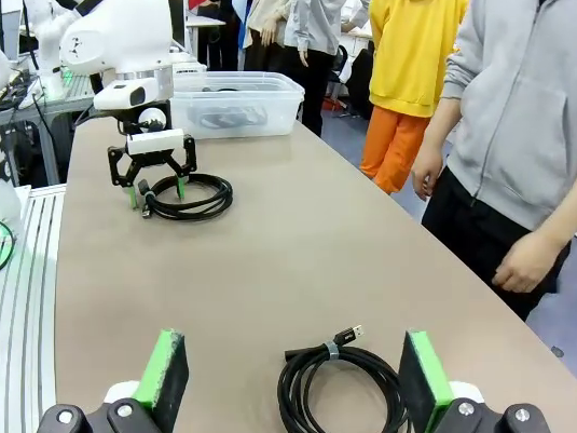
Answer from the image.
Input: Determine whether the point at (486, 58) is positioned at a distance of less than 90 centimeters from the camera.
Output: yes
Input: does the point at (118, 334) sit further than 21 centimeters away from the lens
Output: yes
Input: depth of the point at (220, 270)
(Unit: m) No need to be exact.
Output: 0.52
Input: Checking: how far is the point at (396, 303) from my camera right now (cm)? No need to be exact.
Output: 50
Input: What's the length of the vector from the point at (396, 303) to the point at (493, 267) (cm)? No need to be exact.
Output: 37
